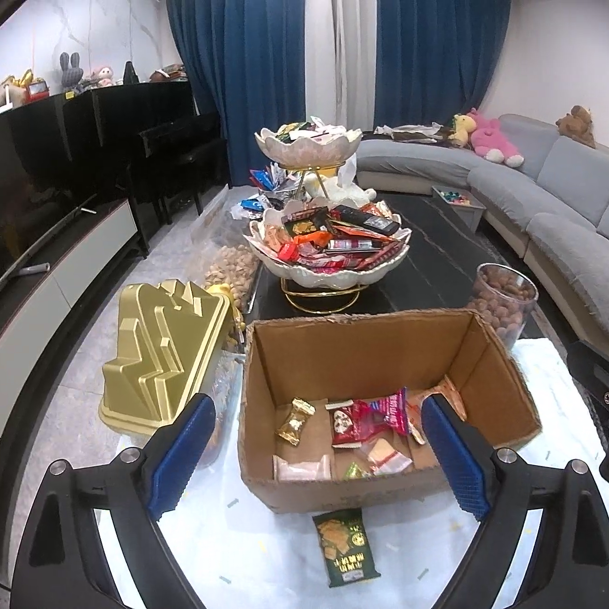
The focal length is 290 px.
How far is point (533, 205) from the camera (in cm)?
99.5
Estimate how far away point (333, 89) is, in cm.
177.7
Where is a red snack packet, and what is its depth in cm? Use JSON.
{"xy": [356, 424], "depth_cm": 32.4}
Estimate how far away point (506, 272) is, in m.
0.364
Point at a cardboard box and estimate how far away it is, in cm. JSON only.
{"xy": [333, 358], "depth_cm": 29.7}
